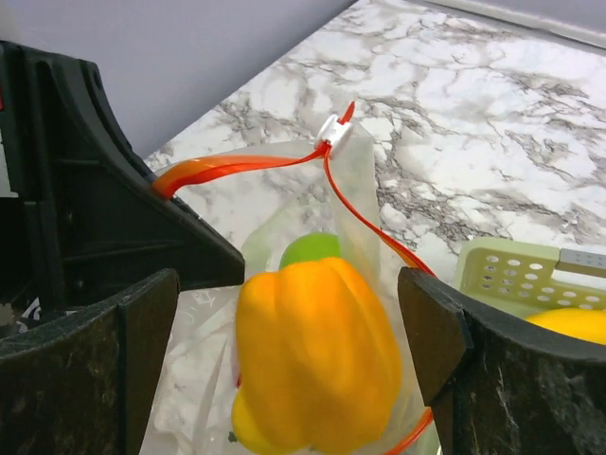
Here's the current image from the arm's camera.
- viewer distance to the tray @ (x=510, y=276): 11.6 in
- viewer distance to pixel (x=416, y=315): 5.1 in
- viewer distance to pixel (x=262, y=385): 7.9 in
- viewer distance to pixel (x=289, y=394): 7.8 in
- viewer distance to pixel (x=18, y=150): 4.8 in
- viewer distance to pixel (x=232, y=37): 24.2 in
